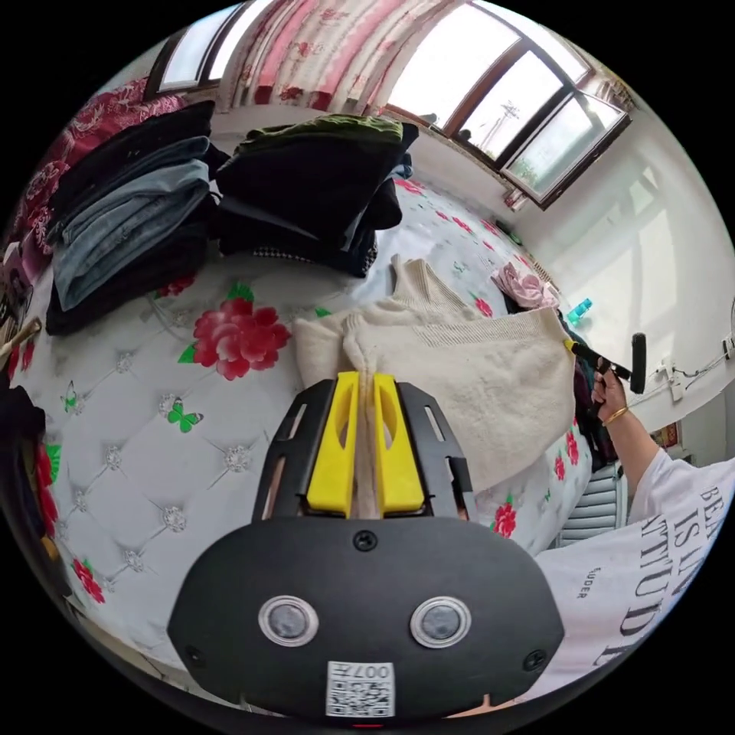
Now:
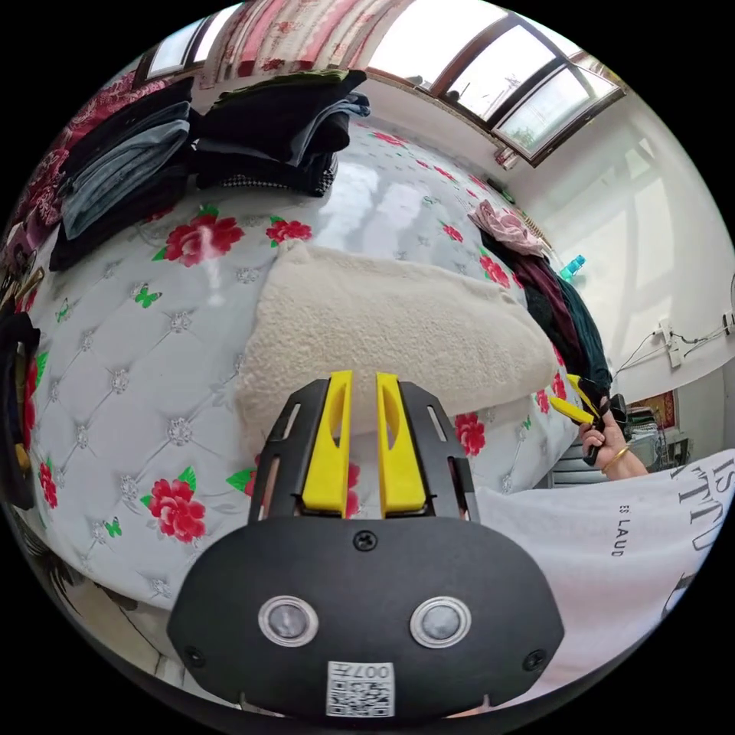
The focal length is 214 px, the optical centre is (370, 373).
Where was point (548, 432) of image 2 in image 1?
[563, 496]
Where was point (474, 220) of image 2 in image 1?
[497, 284]
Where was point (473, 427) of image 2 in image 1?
[507, 515]
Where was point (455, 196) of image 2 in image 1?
[476, 254]
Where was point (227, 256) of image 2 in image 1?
[277, 369]
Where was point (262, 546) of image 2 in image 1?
on the gripper
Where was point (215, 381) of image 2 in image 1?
hidden
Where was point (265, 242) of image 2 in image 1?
hidden
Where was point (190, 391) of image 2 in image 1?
hidden
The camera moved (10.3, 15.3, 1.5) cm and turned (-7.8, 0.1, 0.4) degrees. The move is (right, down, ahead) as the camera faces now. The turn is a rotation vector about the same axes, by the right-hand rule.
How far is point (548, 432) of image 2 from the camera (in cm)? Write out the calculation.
Same point in image 1: (563, 496)
Lens distortion: too large to triangulate
Estimated depth ≈ 47.6 cm
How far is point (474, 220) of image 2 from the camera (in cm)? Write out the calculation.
Same point in image 1: (497, 284)
Lens distortion: too large to triangulate
Estimated depth ≈ 70.3 cm
